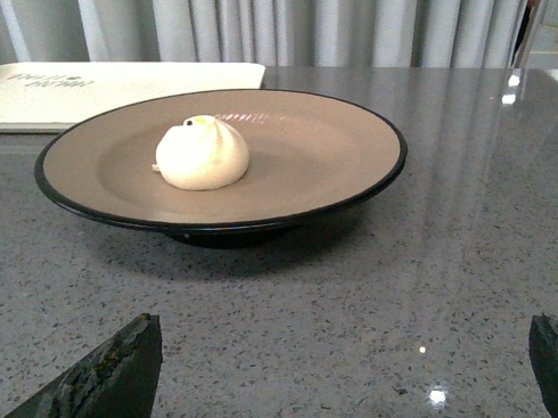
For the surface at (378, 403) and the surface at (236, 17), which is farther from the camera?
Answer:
The surface at (236, 17)
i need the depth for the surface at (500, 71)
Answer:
68.8 cm
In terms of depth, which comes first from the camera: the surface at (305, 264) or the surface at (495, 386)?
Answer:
The surface at (495, 386)
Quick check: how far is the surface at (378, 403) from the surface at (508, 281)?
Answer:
11.4 cm
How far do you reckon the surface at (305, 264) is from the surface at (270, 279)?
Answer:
2.3 cm
